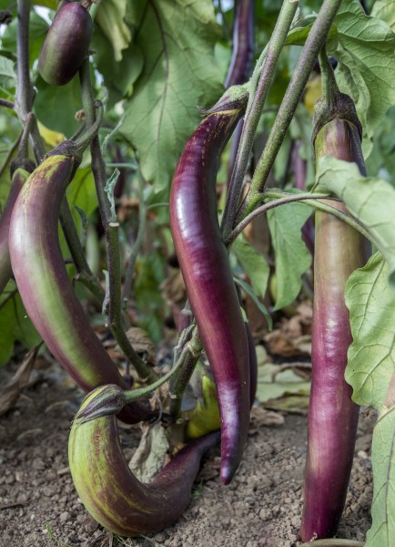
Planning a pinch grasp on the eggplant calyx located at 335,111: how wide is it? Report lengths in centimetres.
3.4 centimetres
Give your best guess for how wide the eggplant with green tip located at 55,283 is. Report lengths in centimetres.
3.2 centimetres
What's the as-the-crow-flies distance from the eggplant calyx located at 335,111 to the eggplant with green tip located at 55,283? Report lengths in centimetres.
21.7 centimetres
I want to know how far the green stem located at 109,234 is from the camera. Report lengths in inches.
25.3 inches
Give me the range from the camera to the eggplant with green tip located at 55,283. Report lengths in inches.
23.8 inches
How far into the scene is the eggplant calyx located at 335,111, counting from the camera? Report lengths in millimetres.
621 millimetres
